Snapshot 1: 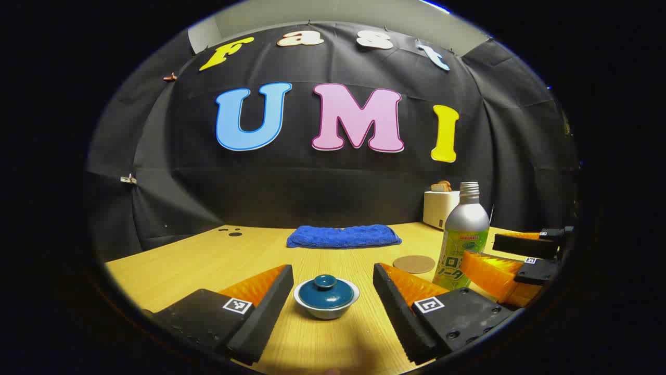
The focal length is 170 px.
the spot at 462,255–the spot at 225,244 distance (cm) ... 59.1
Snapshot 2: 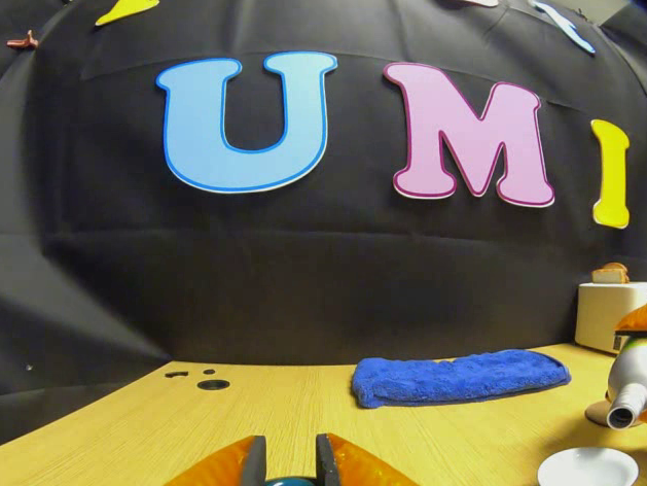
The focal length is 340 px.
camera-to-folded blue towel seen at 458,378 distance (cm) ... 43.2
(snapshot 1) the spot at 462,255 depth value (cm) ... 14.4
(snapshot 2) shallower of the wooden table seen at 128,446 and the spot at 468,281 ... wooden table seen at 128,446
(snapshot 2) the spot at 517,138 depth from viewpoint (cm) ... 58.1
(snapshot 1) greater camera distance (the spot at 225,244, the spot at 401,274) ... spot at 225,244
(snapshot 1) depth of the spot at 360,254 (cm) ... 40.4
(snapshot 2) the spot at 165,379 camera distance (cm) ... 47.5
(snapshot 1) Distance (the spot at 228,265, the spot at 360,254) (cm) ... 33.1
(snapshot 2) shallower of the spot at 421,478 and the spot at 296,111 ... spot at 421,478
